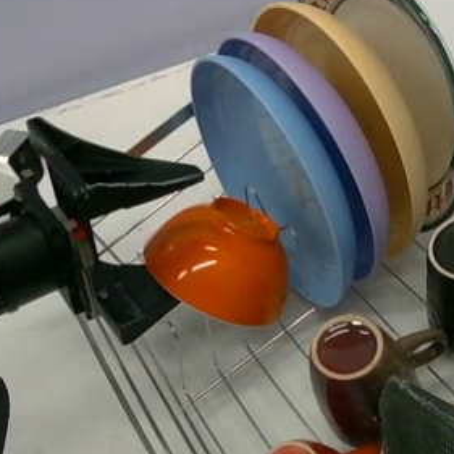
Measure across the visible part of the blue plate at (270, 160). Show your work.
True span ≈ 18.3 cm
Opposite edges: (200, 59), (351, 279)
Apparent span = √((351 − 200)² + (279 − 59)²) = 267 px
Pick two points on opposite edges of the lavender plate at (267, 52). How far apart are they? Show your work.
True span ≈ 15.6 cm
Opposite edges: (256, 34), (385, 247)
Apparent span = √((385 − 256)² + (247 − 34)²) = 249 px
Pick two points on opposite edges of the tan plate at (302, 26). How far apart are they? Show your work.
True span ≈ 15.8 cm
Opposite edges: (293, 3), (422, 220)
Apparent span = √((422 − 293)² + (220 − 3)²) = 252 px
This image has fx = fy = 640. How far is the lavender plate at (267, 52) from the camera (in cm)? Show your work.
Distance from the camera = focal length × true span / apparent span = 640 × 15.6 / 249 = 40.1 cm
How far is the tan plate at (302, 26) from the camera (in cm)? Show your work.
Distance from the camera = focal length × true span / apparent span = 640 × 15.8 / 252 = 40.1 cm
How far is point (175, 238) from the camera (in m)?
0.451
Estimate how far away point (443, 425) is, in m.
0.109
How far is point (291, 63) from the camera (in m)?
0.376
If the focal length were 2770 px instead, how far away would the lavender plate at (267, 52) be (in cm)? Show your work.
Distance from the camera = focal length × true span / apparent span = 2770 × 15.6 / 249 = 173.5 cm
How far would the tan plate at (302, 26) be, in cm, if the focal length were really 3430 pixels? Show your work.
Distance from the camera = focal length × true span / apparent span = 3430 × 15.8 / 252 = 215.1 cm
